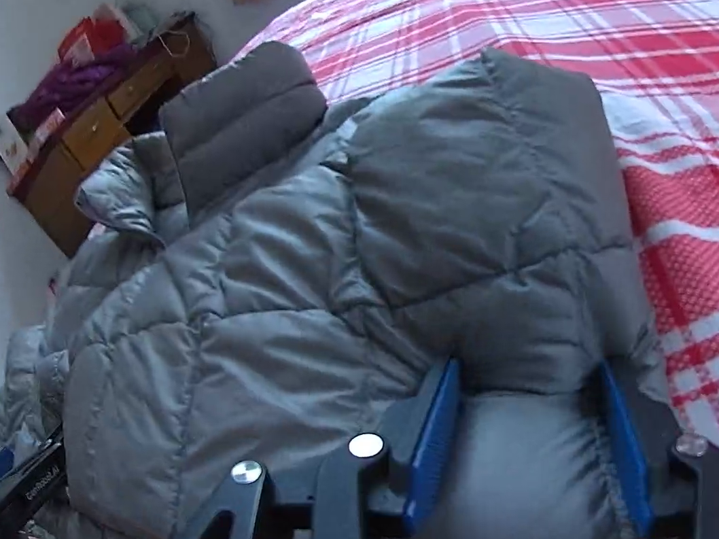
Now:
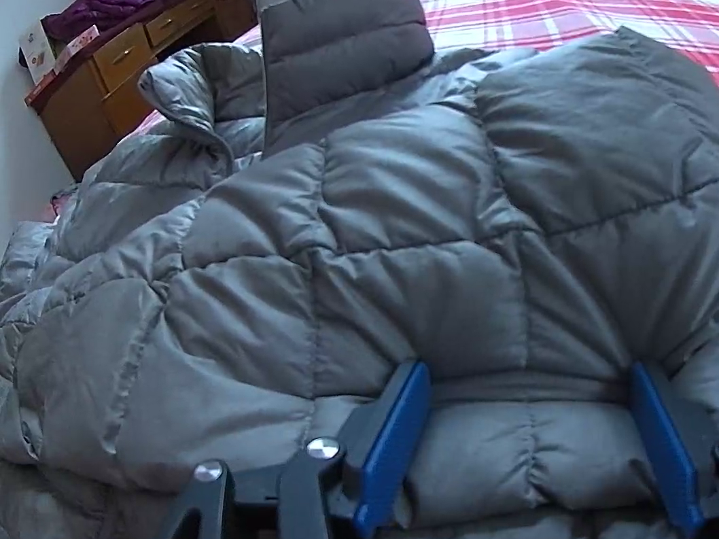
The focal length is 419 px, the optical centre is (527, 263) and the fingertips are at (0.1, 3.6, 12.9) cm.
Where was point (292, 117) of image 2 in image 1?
[207, 204]
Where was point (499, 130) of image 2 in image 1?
[357, 193]
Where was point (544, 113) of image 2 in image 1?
[386, 178]
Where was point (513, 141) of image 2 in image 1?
[366, 206]
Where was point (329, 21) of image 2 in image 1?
[217, 108]
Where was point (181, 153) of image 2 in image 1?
[131, 249]
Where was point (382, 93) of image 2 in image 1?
[282, 162]
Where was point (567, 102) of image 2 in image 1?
[407, 164]
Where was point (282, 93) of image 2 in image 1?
[193, 185]
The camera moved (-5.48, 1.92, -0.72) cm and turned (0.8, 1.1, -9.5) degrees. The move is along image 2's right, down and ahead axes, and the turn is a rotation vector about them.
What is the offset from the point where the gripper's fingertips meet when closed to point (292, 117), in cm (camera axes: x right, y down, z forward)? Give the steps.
In image 1: (207, 204)
Lens distortion: too large to triangulate
Depth by eye ≈ 19.6 cm
Right of the camera ≈ -13.1 cm
Down from the camera ≈ -8.1 cm
From the fingertips = (right, down, depth) - fingertips = (-13.1, -8.1, 19.6) - (0.1, 3.6, 12.9) = (-13.2, -11.7, 6.7) cm
If I closed now, would that point be between the fingertips? no
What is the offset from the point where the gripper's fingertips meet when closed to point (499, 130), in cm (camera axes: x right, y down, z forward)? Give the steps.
In image 1: (357, 193)
Lens distortion: too large to triangulate
Depth by eye ≈ 14.2 cm
Right of the camera ≈ -1.0 cm
Down from the camera ≈ -4.7 cm
From the fingertips = (right, down, depth) - fingertips = (-1.0, -4.7, 14.2) - (0.1, 3.6, 12.9) = (-1.1, -8.3, 1.3) cm
If I closed now, would that point be between the fingertips? no
